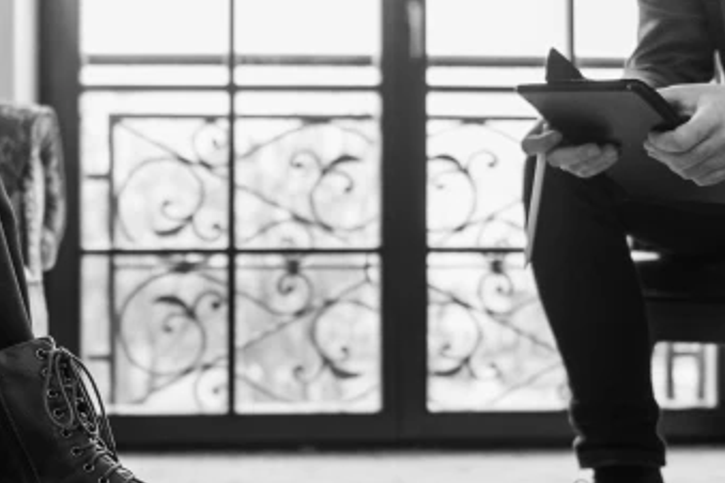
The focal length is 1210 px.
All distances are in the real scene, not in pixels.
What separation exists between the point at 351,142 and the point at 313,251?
11.1 inches

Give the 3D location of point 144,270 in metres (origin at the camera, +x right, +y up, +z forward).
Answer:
(-0.52, -0.07, 2.87)

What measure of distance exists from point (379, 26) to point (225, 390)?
0.96 metres

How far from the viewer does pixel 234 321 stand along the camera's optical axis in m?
2.90

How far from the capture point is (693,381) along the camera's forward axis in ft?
10.2

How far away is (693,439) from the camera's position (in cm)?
302

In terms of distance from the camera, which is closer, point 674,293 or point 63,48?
point 674,293

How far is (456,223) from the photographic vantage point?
298 cm

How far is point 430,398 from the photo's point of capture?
2954mm

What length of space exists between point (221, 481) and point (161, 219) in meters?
0.80

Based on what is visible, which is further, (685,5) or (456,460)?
(456,460)

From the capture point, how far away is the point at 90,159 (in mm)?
2858

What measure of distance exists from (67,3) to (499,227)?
1171mm

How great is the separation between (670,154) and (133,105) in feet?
6.10

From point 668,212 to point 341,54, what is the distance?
63.2 inches

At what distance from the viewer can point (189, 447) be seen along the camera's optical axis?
111 inches

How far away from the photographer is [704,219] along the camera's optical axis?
58.8 inches

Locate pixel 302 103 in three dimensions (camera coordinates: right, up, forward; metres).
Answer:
(-0.15, 0.33, 2.96)

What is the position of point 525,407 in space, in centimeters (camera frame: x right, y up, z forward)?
(40, -41, 299)

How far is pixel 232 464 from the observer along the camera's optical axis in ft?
8.43

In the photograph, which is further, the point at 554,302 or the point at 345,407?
the point at 345,407
